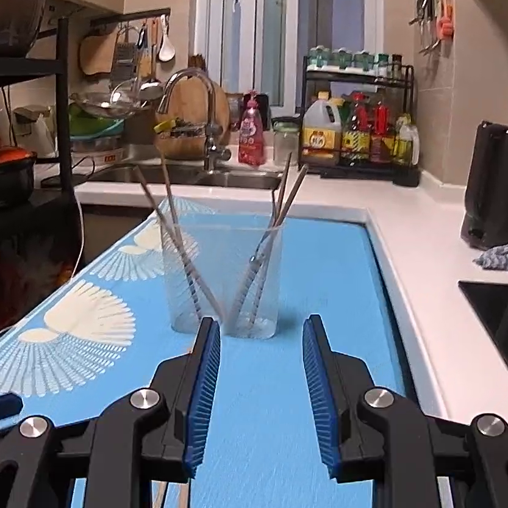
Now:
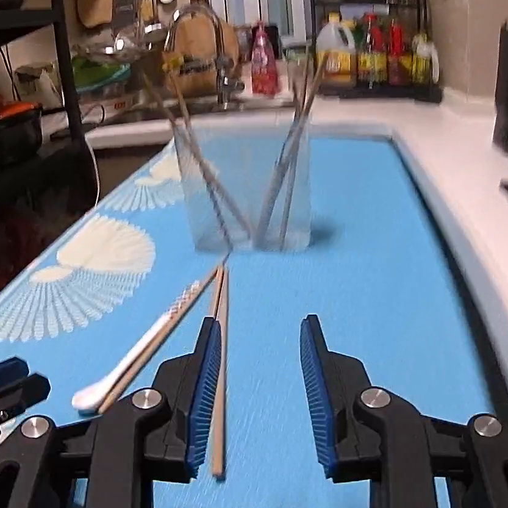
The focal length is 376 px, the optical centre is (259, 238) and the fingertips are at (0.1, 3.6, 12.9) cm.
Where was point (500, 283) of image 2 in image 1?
[438, 387]
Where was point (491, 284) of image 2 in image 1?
[431, 387]
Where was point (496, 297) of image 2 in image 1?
[433, 399]
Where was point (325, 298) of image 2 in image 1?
[287, 385]
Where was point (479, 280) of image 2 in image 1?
[421, 382]
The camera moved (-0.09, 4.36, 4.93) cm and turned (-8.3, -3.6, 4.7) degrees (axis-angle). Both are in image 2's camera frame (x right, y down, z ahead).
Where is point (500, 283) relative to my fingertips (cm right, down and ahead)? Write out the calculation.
In image 1: (438, 387)
Lens distortion: too large to triangulate
Depth by eye ≈ 26.5 cm
Right of the camera ≈ 20.2 cm
Down from the camera ≈ 3.8 cm
Offset = (right, down, depth) - fingertips = (20.2, 3.8, 26.5) - (0.1, 3.6, 12.9) = (20.1, 0.2, 13.6) cm
Between the fingers? no
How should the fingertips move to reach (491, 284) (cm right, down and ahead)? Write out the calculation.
In image 1: (431, 387)
Lens distortion: too large to triangulate
Depth by eye ≈ 27.2 cm
Right of the camera ≈ 19.7 cm
Down from the camera ≈ 3.9 cm
Offset = (right, down, depth) - fingertips = (19.7, 3.9, 27.2) - (0.1, 3.6, 12.9) = (19.6, 0.3, 14.3) cm
Between the fingers? no
